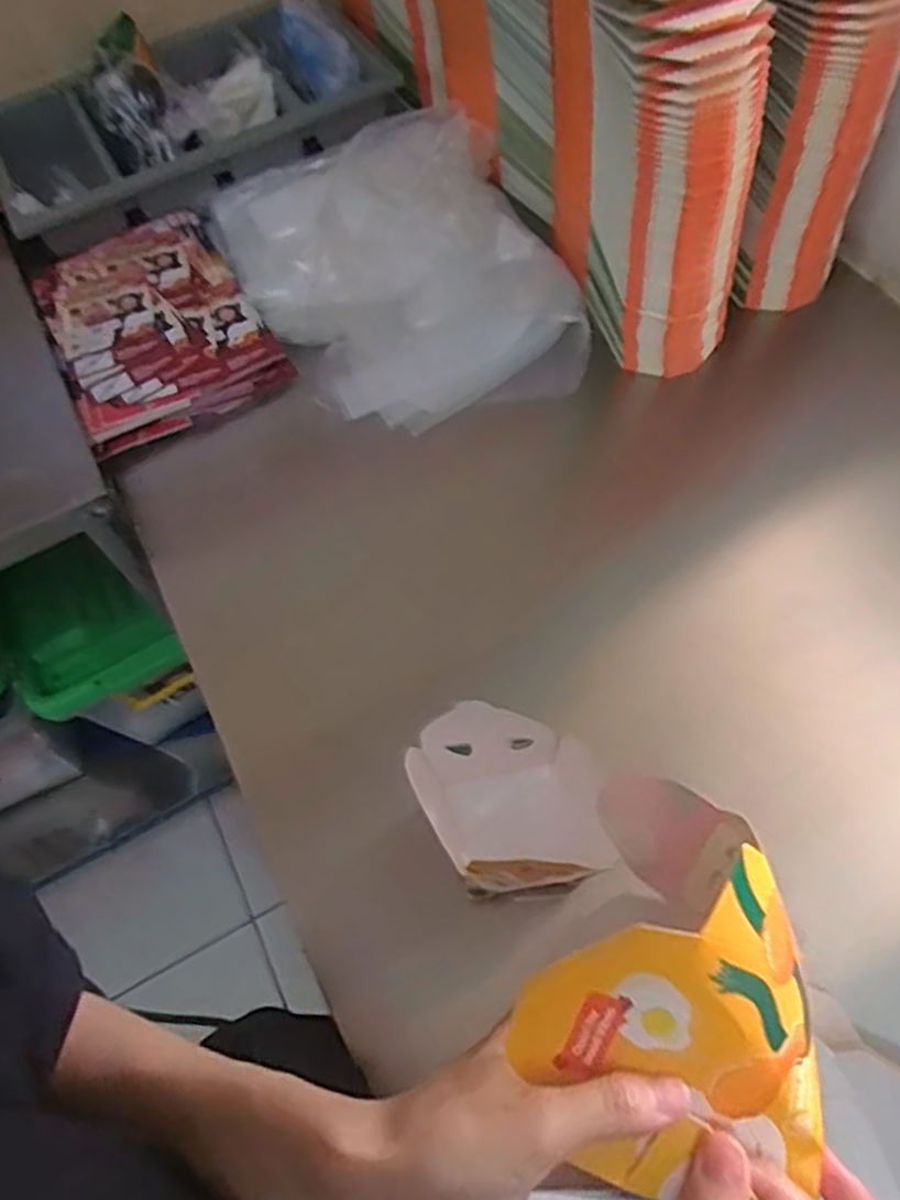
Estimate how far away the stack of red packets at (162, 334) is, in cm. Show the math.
Edge pixels: (61, 370), (245, 295)
True span ≈ 23.1 cm
Span in the image = √((245 − 61)² + (370 − 295)²) = 199 px
Focal length ≈ 790 px
Distance = focal length × true span / span in the image = 790 × 23.1 / 199 = 91.7 cm
